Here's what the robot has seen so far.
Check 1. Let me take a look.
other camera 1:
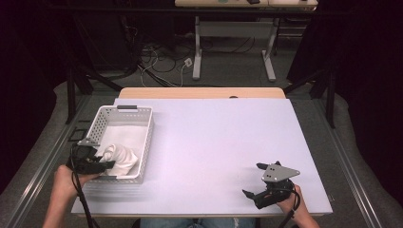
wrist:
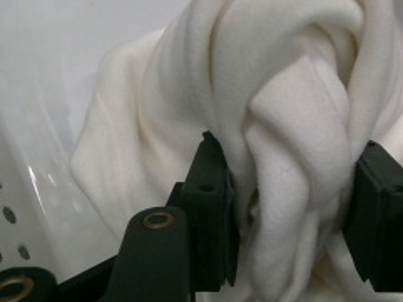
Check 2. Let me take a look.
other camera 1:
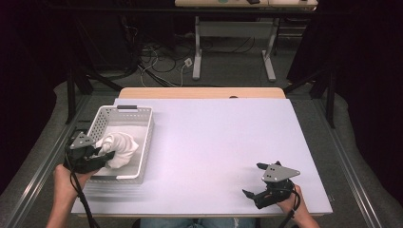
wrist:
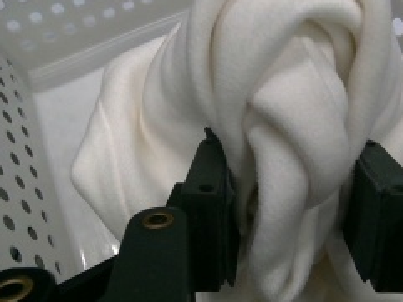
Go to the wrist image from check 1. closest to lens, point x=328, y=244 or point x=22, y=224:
point x=328, y=244
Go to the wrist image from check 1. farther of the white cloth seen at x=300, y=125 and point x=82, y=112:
point x=82, y=112
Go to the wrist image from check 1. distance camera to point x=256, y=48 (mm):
78
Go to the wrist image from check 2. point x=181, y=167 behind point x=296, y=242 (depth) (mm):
38
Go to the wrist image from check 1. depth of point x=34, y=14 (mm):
201
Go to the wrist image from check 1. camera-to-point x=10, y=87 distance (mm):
194
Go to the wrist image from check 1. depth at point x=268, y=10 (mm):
75
